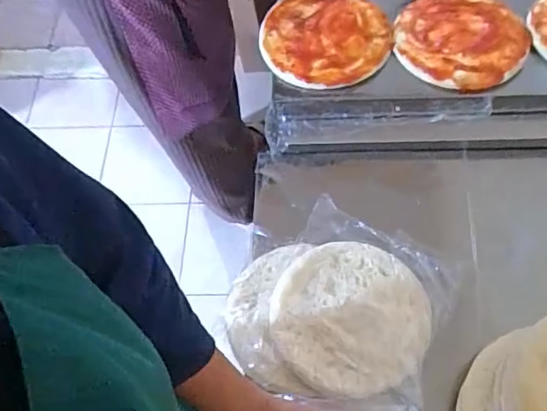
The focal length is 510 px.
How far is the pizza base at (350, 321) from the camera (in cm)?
66.4
